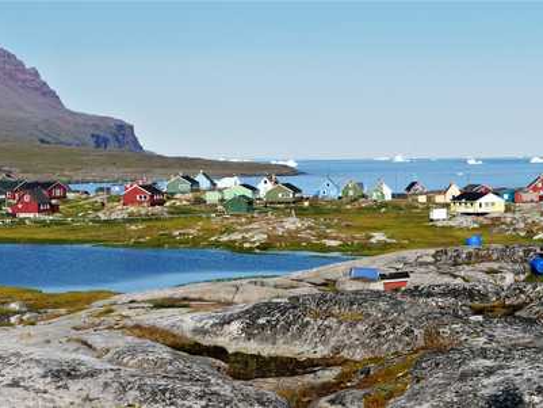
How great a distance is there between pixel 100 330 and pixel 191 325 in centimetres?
431

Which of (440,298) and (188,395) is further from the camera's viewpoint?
(440,298)

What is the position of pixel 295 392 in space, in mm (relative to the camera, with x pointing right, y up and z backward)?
(814, -6218, -48247)

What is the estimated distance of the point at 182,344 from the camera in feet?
194

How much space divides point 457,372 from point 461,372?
0.18m

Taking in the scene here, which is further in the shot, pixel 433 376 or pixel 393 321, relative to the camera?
pixel 393 321

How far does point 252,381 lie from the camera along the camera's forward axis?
5043cm

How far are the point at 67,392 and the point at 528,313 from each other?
2666cm

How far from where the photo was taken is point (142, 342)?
56381mm

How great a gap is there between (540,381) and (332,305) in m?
17.1

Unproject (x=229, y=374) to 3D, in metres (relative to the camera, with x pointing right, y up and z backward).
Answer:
(-1.45, -6.05, -52.17)

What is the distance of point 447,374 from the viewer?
151 feet

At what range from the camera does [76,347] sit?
186 ft

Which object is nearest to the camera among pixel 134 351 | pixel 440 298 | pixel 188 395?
pixel 188 395

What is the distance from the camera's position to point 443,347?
52.8m

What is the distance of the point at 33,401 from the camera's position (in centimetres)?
4441

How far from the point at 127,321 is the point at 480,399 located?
26.0m

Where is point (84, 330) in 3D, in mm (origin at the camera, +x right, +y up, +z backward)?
(-7837, -5359, -63516)

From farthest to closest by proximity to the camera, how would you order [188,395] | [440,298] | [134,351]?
[440,298]
[134,351]
[188,395]

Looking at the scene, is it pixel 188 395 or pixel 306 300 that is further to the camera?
pixel 306 300

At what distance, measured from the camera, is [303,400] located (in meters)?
47.0

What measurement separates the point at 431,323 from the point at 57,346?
1437cm

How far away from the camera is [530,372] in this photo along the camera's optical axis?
147 feet
